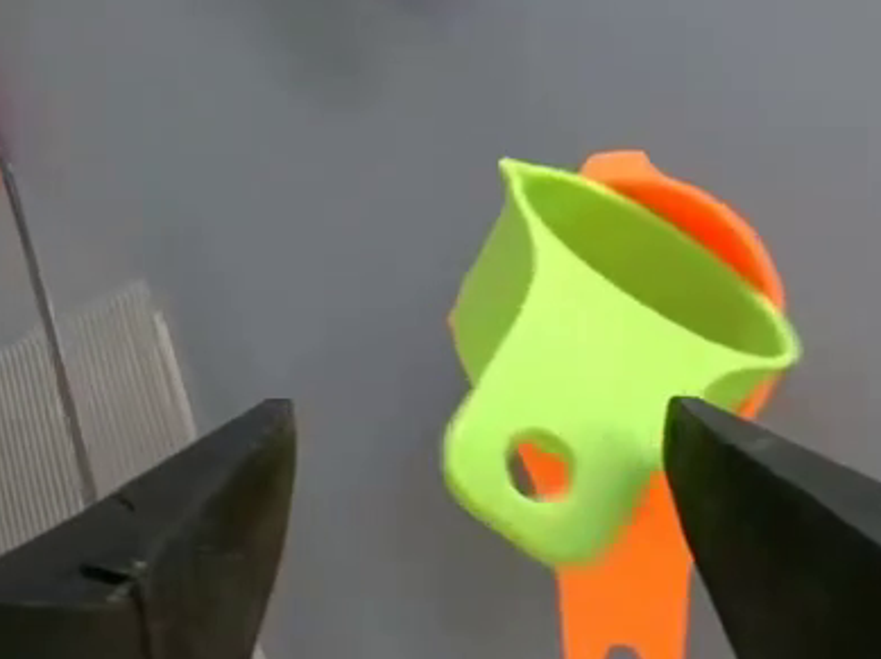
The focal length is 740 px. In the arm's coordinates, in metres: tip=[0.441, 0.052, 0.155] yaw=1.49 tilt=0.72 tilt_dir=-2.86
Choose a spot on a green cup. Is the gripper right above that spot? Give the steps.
Green cup: pixel (610, 324)
Spot straight below the gripper: (508, 449)
Gap right in the picture: about 0.016 m
Gap up in the picture: about 0.021 m
Picture right, in the arm's axes = (cos(yaw), sin(yaw)) = (cos(1.49), sin(1.49)) = (0.081, 0.997)
Picture up, in the arm's axes = (-sin(yaw), cos(yaw)) = (-0.997, 0.081)
Move = gap right * picture right + gap up * picture up = 0.016 * (0.081, 0.997) + 0.021 * (-0.997, 0.081) = (-0.020, 0.018) m
New position = tip + move = (0.441, 0.052) + (-0.020, 0.018) = (0.421, 0.070) m
Length of the move = sqrt((-0.020)^2 + 0.018^2) = 0.027 m
Lined up (within 0.02 m)? 0.027 >= 0.02, so no
